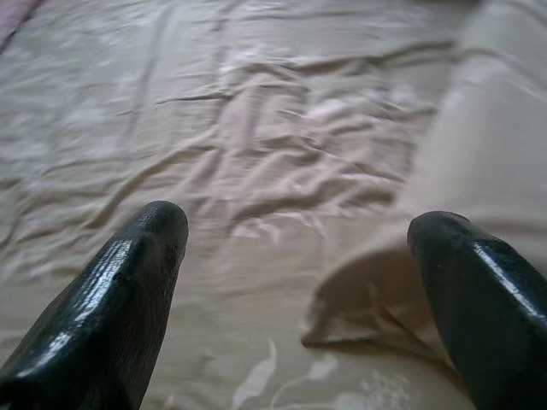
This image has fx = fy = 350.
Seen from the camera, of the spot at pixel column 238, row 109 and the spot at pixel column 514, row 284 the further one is the spot at pixel column 238, row 109.
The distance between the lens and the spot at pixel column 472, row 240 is 7.5 centimetres.
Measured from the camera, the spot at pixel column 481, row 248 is 7.1 centimetres away.
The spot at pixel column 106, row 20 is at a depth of 81.5 centimetres.
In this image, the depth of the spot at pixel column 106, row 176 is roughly 50.1 centimetres.
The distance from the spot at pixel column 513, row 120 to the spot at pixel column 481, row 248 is 37.4 centimetres.
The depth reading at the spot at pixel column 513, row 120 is 36.5 centimetres.
